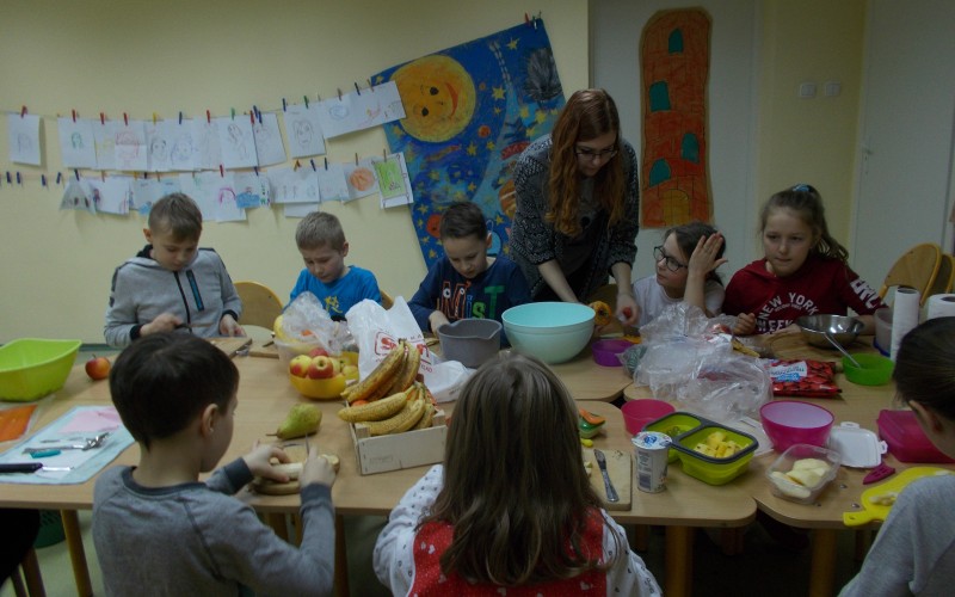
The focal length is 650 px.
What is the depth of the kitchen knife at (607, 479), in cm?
126.7
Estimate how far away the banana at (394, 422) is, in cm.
137.7
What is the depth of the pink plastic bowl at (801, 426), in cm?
140.1
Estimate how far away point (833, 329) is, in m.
1.943
